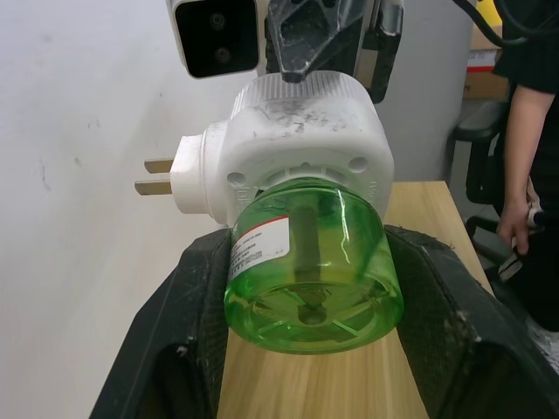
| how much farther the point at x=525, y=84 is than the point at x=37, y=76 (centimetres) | 60 |
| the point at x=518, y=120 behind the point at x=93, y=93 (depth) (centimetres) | 59 |
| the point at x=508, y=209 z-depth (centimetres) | 86 |
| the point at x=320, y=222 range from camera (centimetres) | 8 |
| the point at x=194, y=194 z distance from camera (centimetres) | 11 |
